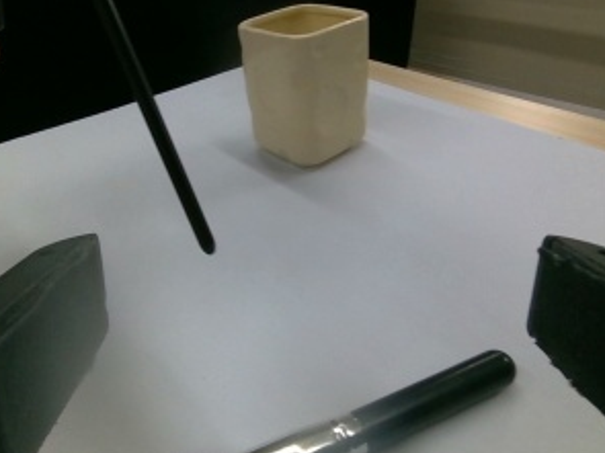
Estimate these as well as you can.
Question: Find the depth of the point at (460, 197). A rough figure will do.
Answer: About 32 cm.

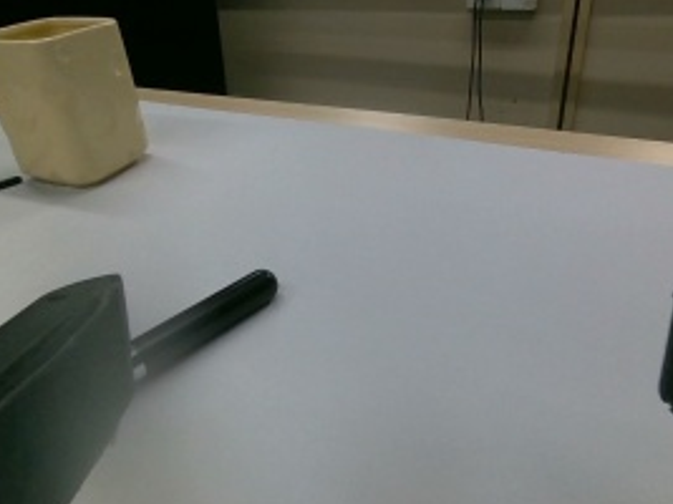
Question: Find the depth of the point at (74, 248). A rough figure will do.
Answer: About 34 cm.

